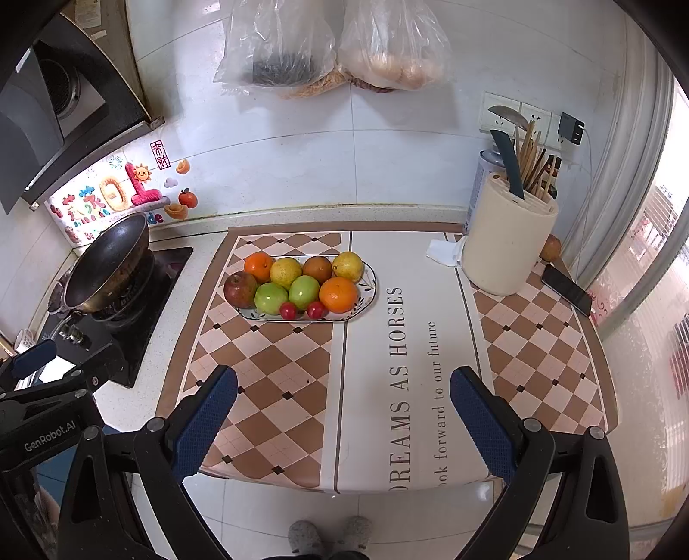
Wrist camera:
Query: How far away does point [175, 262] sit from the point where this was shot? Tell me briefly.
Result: Roughly 61.8 cm from the viewpoint.
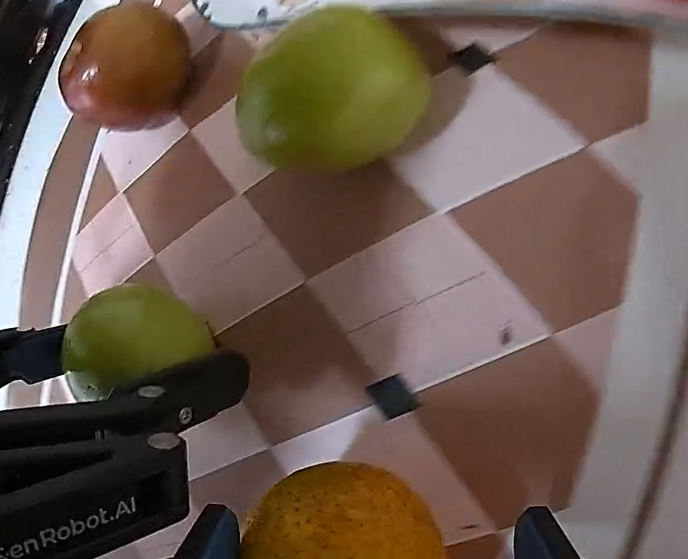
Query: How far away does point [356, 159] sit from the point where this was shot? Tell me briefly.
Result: Roughly 13.8 cm from the viewpoint.
